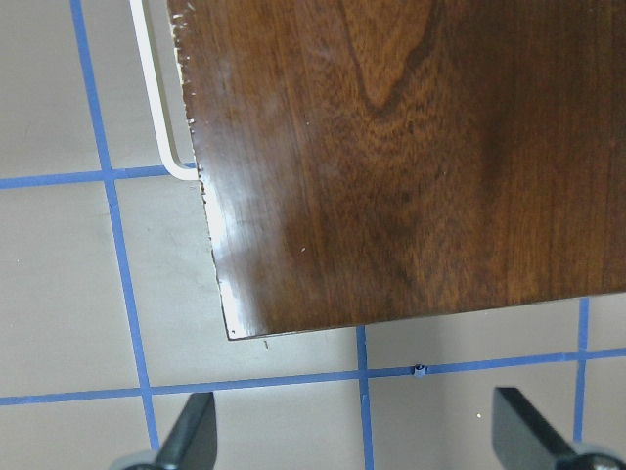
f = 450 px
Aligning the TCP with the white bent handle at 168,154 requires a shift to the left.
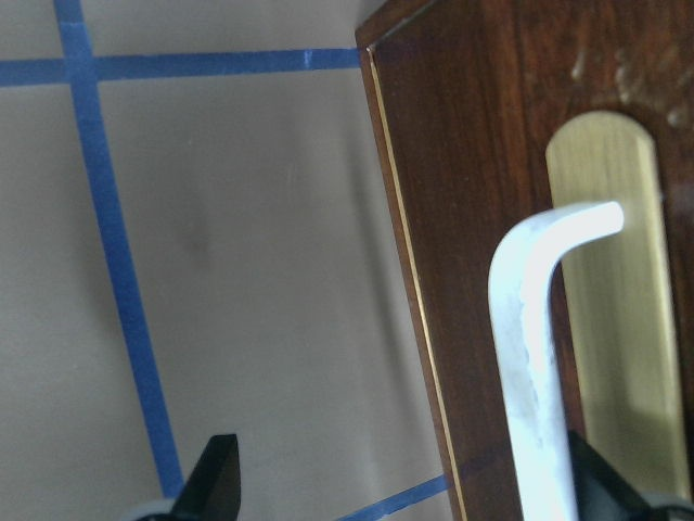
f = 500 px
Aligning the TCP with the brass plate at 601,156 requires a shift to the right.
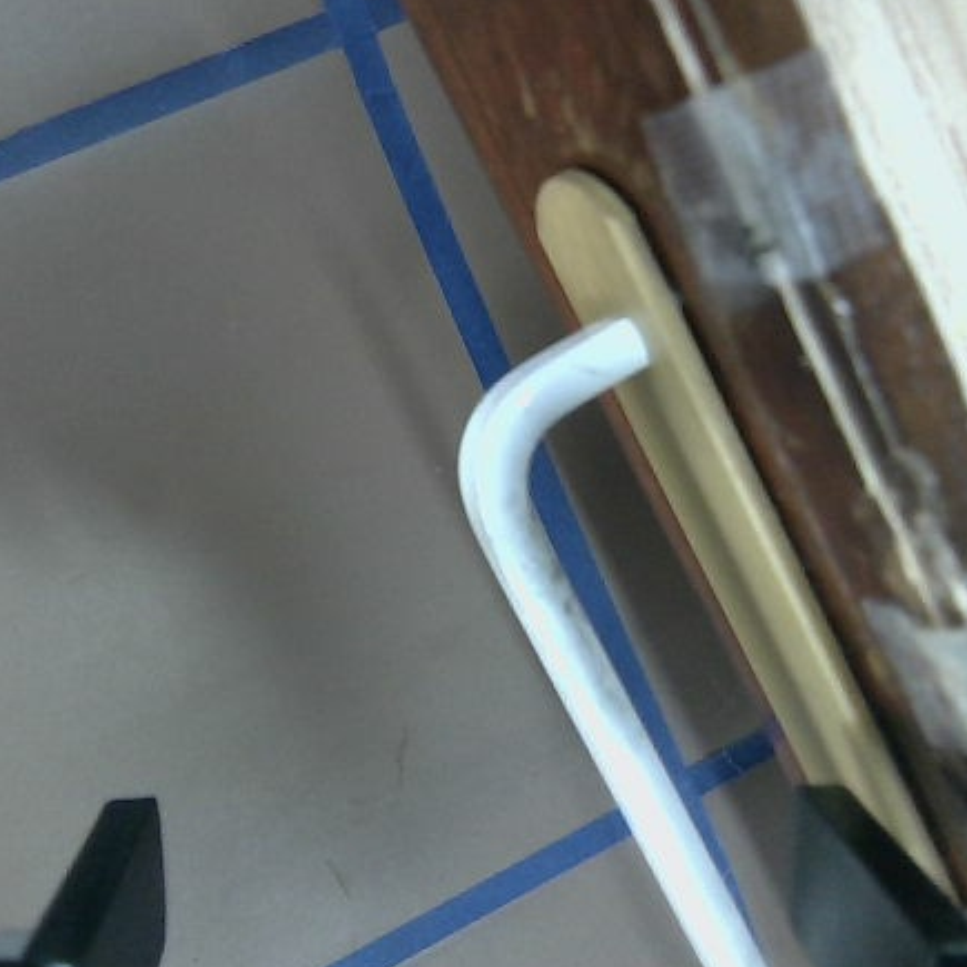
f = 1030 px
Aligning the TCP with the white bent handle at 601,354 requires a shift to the right.
